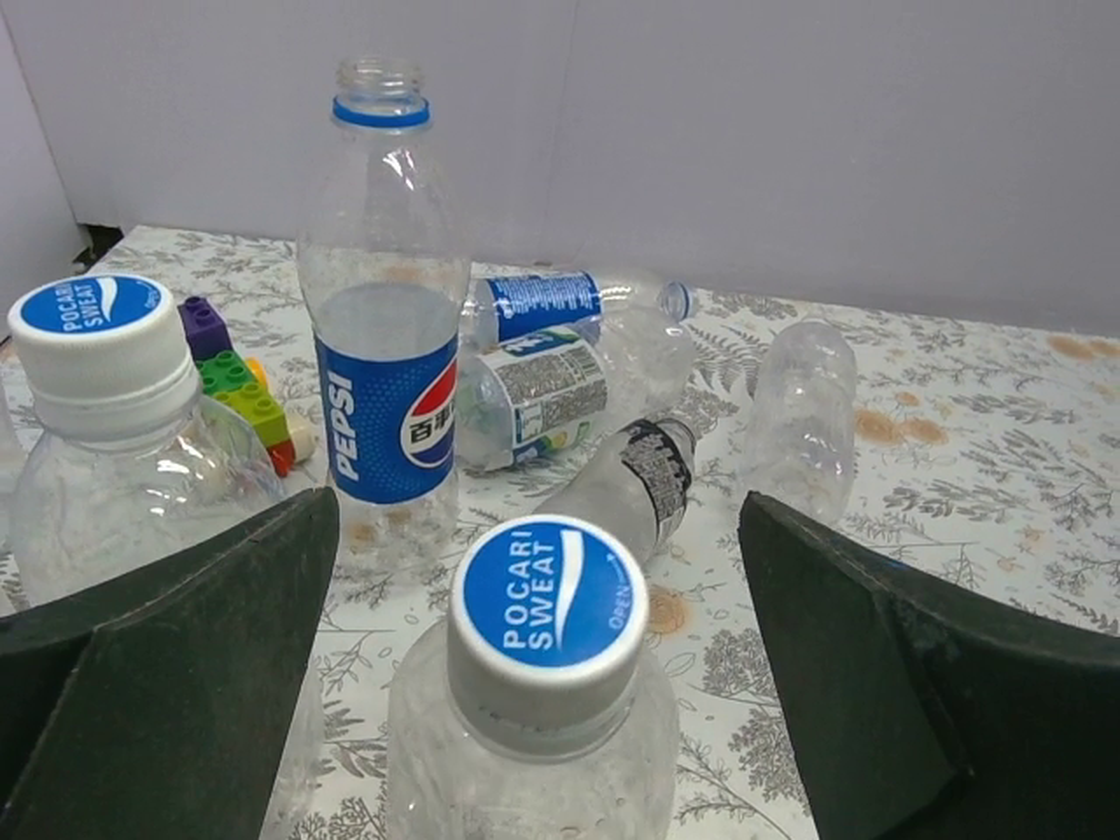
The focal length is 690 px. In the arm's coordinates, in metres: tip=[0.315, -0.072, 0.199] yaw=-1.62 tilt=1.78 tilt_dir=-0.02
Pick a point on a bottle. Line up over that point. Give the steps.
Bottle: pixel (382, 263)
Where the gripper would land: below the image
Offset right in the image ≈ -0.056 m
Offset up in the image ≈ 0.111 m
Image right, in the arm's axes = (cos(yaw), sin(yaw)) = (cos(-1.62), sin(-1.62)) = (-0.049, -0.999)
Image up, in the arm's axes = (-sin(yaw), cos(yaw)) = (0.999, -0.049)
Move = offset right * image right + offset up * image up = -0.056 * (-0.049, -0.999) + 0.111 * (0.999, -0.049) = (0.114, 0.051) m
Goal = tip + move = (0.315, -0.072) + (0.114, 0.051) = (0.429, -0.021) m
Distance to move = sqrt(0.114^2 + 0.051^2) = 0.125 m
Already lined up (within 0.02 m)? 0.125 >= 0.02, so no
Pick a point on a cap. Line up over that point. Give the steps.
Cap: pixel (102, 350)
Where the gripper would land: below the image
Offset right in the image ≈ -0.088 m
Offset up in the image ≈ 0.005 m
Image right, in the arm's axes = (cos(yaw), sin(yaw)) = (cos(-1.62), sin(-1.62)) = (-0.049, -0.999)
Image up, in the arm's axes = (-sin(yaw), cos(yaw)) = (0.999, -0.049)
Move = offset right * image right + offset up * image up = -0.088 * (-0.049, -0.999) + 0.005 * (0.999, -0.049) = (0.009, 0.088) m
Goal = tip + move = (0.315, -0.072) + (0.009, 0.088) = (0.324, 0.016) m
Distance to move = sqrt(0.009^2 + 0.088^2) = 0.088 m
Already lined up (within 0.02 m)? 0.088 >= 0.02, so no
